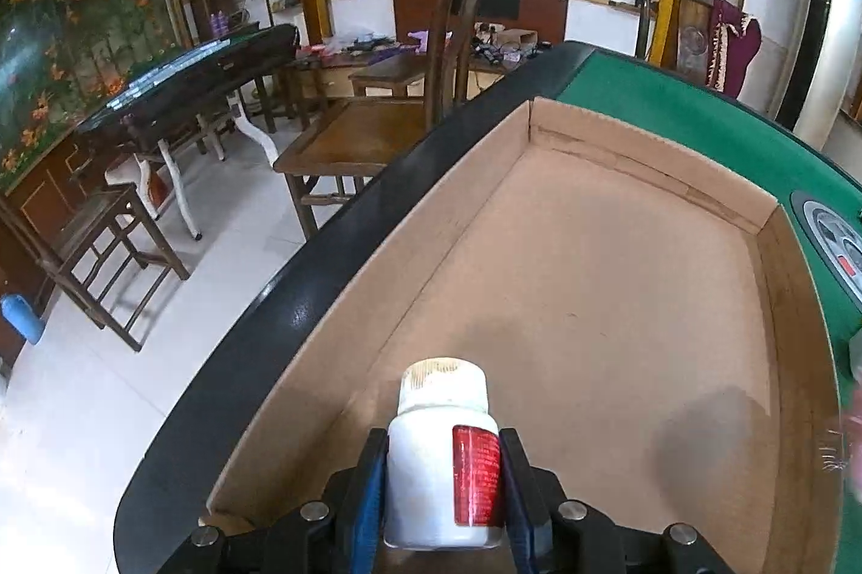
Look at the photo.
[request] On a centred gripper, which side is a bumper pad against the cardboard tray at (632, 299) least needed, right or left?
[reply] left
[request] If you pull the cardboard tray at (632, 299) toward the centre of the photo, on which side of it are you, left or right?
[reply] left
